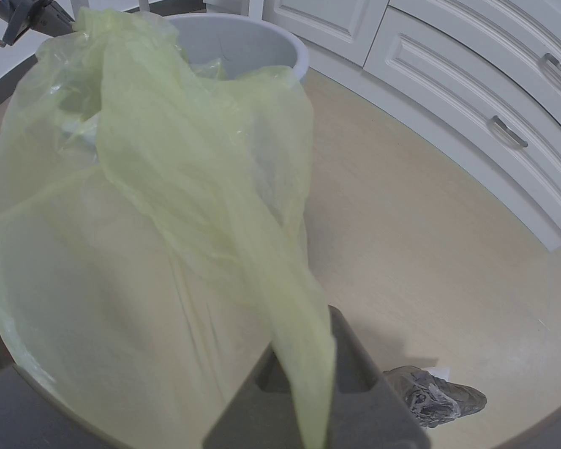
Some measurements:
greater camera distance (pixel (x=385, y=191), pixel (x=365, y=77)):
pixel (x=365, y=77)
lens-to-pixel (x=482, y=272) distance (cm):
33
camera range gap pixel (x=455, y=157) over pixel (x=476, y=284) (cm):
13
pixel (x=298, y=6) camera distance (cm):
44
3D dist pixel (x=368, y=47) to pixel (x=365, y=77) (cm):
9
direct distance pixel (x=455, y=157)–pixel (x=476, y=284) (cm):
34
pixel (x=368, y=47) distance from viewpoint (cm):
41
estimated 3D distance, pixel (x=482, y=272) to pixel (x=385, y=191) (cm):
27
